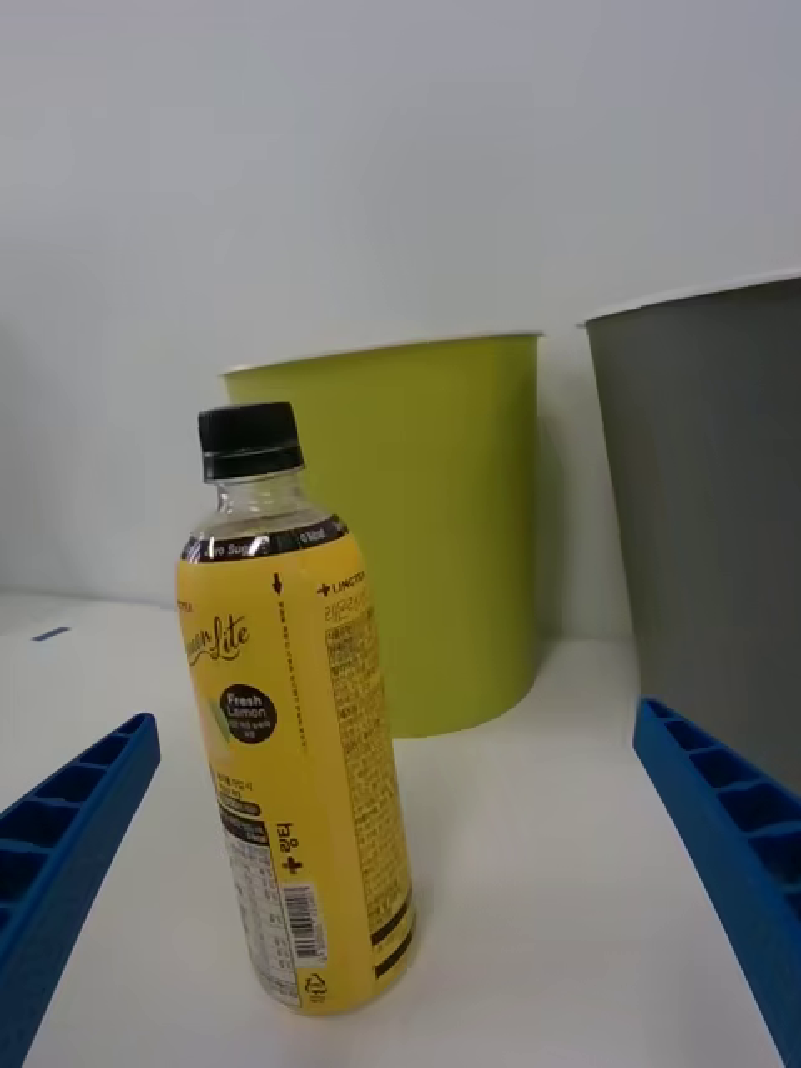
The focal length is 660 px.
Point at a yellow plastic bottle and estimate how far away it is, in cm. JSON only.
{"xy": [297, 735], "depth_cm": 19.8}
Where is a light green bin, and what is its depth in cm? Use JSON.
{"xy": [428, 516], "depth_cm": 36.0}
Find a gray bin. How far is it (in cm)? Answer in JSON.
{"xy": [710, 516], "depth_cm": 27.6}
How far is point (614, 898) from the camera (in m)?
0.26
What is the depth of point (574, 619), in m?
0.51
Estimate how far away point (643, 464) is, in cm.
29.8
